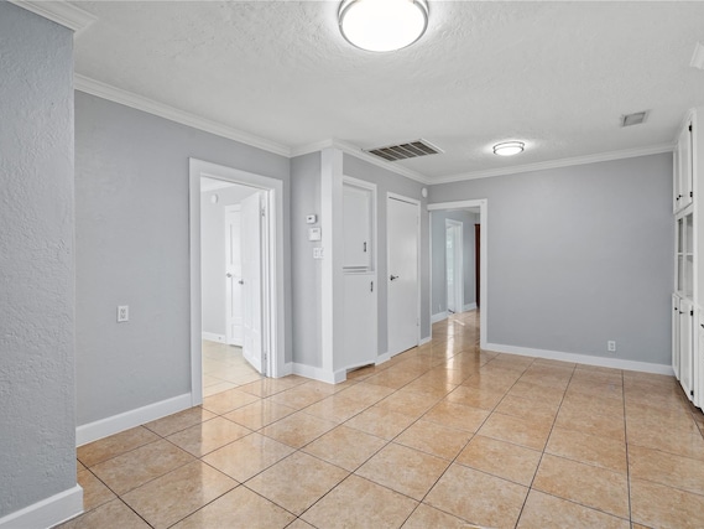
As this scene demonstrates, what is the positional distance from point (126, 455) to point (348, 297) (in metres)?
2.32

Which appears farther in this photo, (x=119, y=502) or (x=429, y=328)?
(x=429, y=328)

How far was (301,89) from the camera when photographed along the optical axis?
269 cm

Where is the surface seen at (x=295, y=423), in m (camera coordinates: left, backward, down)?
(0.43, -2.90, 1.21)

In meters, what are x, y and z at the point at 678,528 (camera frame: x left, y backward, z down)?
(-1.50, -1.68, 1.21)

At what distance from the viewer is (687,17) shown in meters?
1.83

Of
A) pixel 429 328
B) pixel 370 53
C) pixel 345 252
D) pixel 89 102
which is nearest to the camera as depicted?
pixel 370 53

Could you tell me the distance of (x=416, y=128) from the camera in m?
3.47

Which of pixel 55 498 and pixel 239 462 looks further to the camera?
pixel 239 462

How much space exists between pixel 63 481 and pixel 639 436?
3460mm

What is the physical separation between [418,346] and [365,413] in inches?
96.0

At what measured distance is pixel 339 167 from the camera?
3.86 meters

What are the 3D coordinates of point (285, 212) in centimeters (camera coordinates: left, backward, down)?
(71, -406, -56)

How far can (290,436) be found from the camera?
267cm

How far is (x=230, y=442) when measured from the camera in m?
2.60

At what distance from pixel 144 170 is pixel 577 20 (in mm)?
2935

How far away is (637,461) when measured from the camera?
225cm

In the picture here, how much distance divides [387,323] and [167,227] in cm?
279

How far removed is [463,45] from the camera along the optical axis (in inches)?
82.5

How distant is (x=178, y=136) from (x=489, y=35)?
2.42 metres

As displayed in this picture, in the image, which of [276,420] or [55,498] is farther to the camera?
[276,420]

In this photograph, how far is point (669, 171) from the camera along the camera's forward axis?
3859 millimetres

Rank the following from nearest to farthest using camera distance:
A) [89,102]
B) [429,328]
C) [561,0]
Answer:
[561,0] < [89,102] < [429,328]
